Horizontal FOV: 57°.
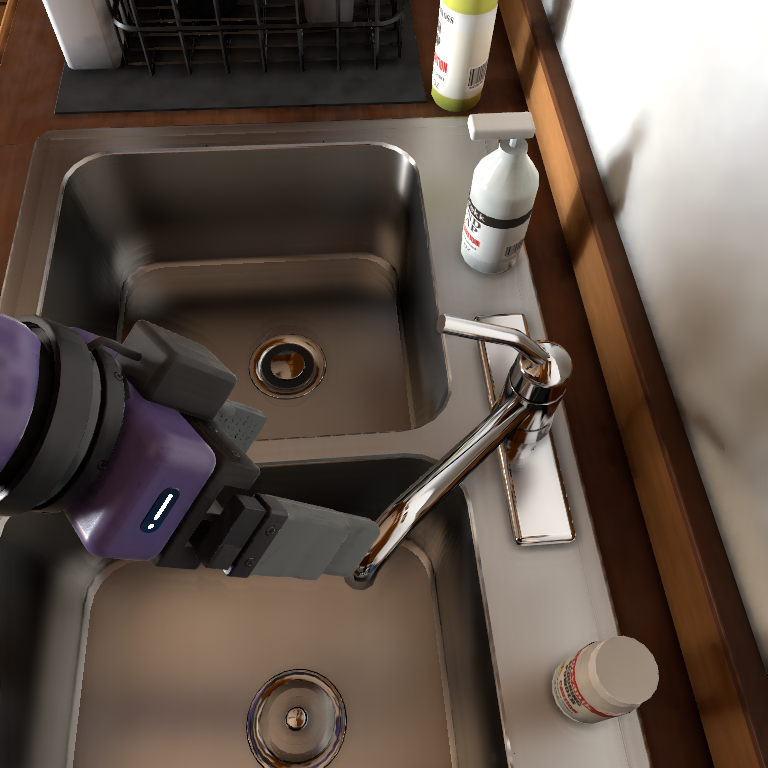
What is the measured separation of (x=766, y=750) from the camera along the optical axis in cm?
42.7

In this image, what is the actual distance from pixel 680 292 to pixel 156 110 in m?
0.60

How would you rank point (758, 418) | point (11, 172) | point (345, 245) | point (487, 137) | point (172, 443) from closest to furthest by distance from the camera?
point (172, 443), point (758, 418), point (487, 137), point (11, 172), point (345, 245)

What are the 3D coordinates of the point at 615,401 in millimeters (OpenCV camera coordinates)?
(201, 15, 616)

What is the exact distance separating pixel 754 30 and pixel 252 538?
41.4 cm

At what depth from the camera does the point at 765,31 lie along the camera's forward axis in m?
0.41

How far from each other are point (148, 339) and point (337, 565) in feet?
0.43

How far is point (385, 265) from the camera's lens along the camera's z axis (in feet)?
3.01

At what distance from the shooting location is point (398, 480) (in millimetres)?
634

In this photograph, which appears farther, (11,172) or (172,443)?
(11,172)

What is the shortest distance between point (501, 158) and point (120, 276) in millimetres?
513

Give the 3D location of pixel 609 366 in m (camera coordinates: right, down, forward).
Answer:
(0.199, -0.015, 0.625)

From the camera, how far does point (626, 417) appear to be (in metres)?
0.59

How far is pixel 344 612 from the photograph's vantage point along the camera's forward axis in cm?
69.8

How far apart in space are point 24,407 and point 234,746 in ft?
1.72

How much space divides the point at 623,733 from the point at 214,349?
1.915 feet

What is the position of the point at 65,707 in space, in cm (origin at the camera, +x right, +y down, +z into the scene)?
(-28.5, 29.0, 63.4)

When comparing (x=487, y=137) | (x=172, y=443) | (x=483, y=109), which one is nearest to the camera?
(x=172, y=443)

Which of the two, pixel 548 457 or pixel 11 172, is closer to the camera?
pixel 548 457

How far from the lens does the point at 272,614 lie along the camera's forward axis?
2.280ft

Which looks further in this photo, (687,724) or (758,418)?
(687,724)

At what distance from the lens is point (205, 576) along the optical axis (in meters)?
0.71

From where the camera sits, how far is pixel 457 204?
0.74m
